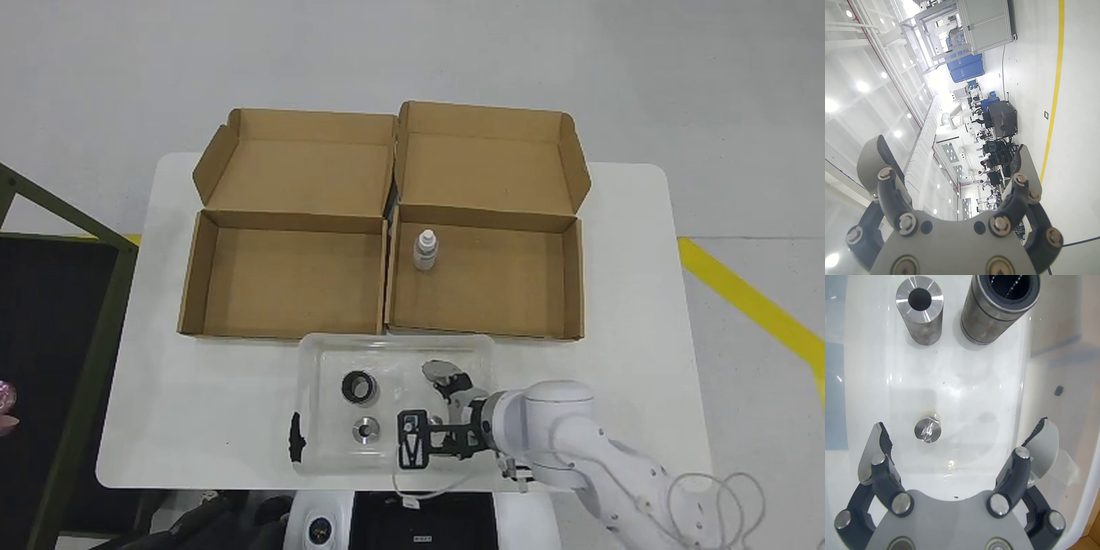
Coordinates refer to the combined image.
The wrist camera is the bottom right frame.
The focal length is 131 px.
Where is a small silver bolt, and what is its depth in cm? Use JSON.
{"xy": [927, 431], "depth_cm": 11.7}
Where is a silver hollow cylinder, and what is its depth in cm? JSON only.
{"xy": [920, 310], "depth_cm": 10.9}
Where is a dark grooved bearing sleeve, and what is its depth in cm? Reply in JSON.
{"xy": [998, 308], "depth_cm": 8.8}
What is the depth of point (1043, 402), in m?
0.14
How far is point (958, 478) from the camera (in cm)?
18.6
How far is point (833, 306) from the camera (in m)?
0.13
